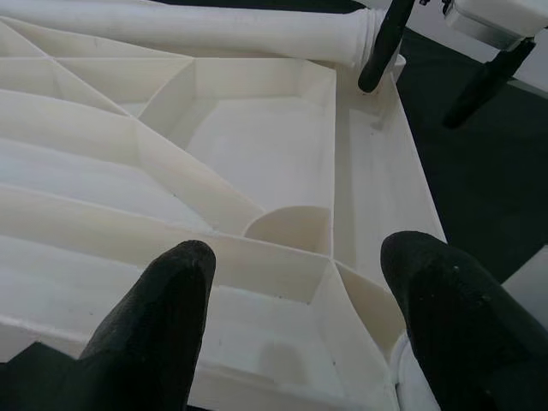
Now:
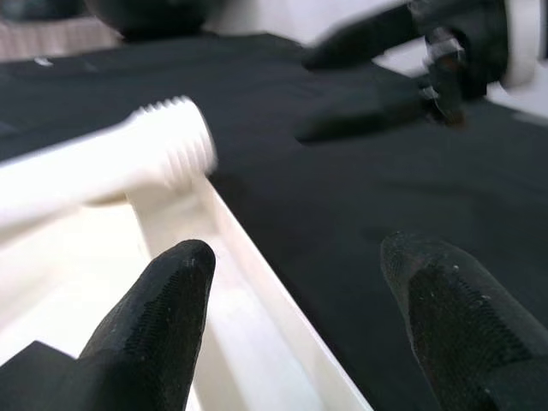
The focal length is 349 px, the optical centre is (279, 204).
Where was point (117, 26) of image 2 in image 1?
out of view
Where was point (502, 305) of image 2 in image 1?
on the gripper
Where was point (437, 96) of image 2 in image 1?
moved
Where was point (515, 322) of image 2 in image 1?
on the gripper
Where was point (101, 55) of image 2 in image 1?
out of view
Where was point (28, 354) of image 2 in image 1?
on the gripper
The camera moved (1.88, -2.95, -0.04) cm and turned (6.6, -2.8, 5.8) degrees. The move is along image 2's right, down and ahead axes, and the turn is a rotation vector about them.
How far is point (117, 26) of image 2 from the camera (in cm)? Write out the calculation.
Same point in image 1: out of view, so can't triangulate
Estimated depth ≈ 90.2 cm
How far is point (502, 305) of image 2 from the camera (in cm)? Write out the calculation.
Same point in image 1: it moves with the camera, so can't triangulate
Estimated depth ≈ 6.5 cm
